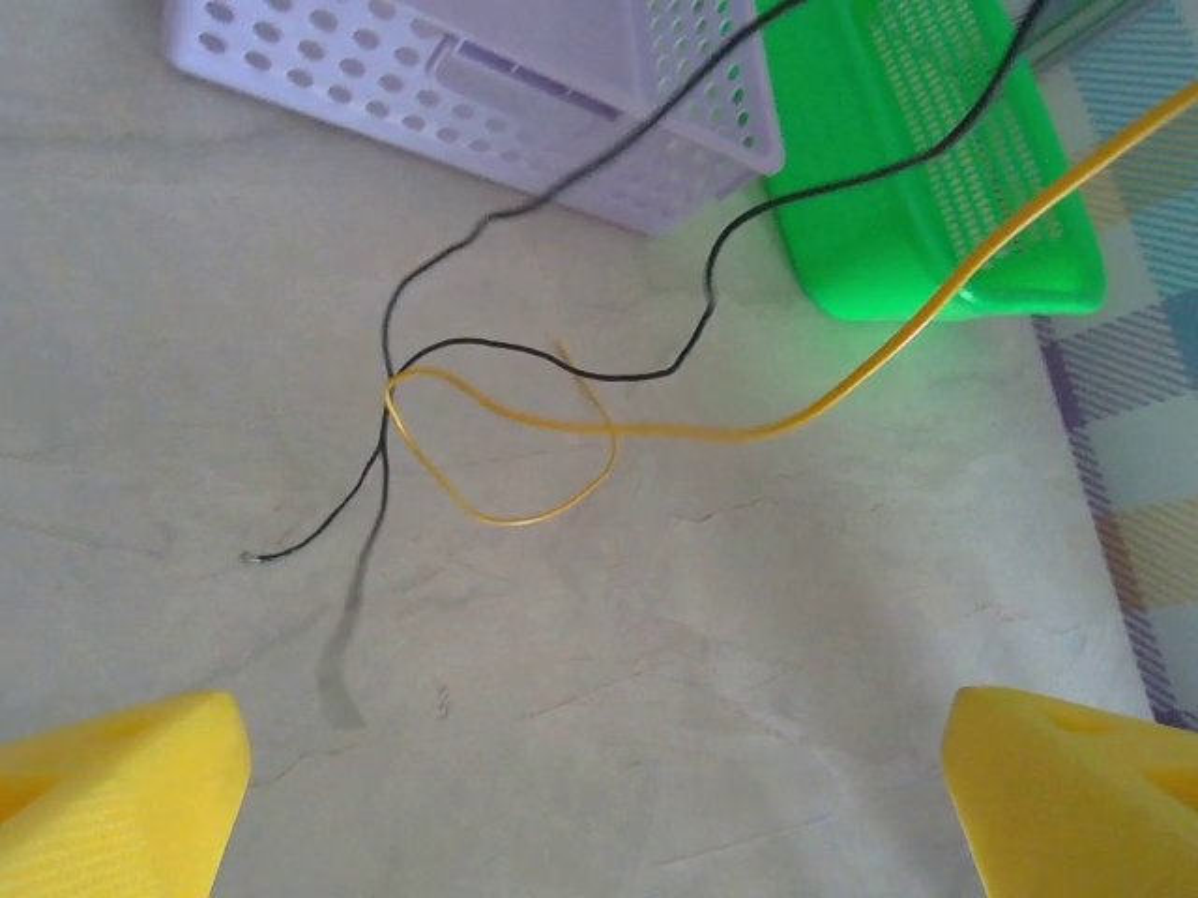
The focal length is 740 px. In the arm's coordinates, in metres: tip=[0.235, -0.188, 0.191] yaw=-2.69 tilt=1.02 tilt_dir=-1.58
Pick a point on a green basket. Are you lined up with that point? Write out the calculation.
Green basket: pixel (875, 75)
Where the gripper would land if it went straight down: (258, 758)
Gap right in the picture ≈ 0.219 m
Gap up in the picture ≈ 0.324 m
Picture right, in the arm's axes = (cos(yaw), sin(yaw)) = (cos(-2.69), sin(-2.69)) = (-0.900, -0.436)
Picture up, in the arm's axes = (-sin(yaw), cos(yaw)) = (0.436, -0.900)
Move = gap right * picture right + gap up * picture up = 0.219 * (-0.900, -0.436) + 0.324 * (0.436, -0.900) = (-0.056, -0.387) m
Goal = tip + move = (0.235, -0.188) + (-0.056, -0.387) = (0.179, -0.575) m
Distance to move = sqrt((-0.056)^2 + (-0.387)^2) = 0.391 m
Lined up (within 0.02 m)? 0.391 >= 0.02, so no
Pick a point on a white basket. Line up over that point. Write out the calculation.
White basket: pixel (510, 92)
Where the gripper would land if it went straight down: (258, 758)
Gap right in the picture ≈ 0.036 m
Gap up in the picture ≈ 0.234 m
Picture right, in the arm's axes = (cos(yaw), sin(yaw)) = (cos(-2.69), sin(-2.69)) = (-0.900, -0.436)
Picture up, in the arm's axes = (-sin(yaw), cos(yaw)) = (0.436, -0.900)
Move = gap right * picture right + gap up * picture up = 0.036 * (-0.900, -0.436) + 0.234 * (0.436, -0.900) = (0.070, -0.226) m
Goal = tip + move = (0.235, -0.188) + (0.070, -0.226) = (0.305, -0.414) m
Distance to move = sqrt(0.070^2 + (-0.226)^2) = 0.237 m
Lined up to begin with (within 0.02 m)? 0.237 >= 0.02, so no
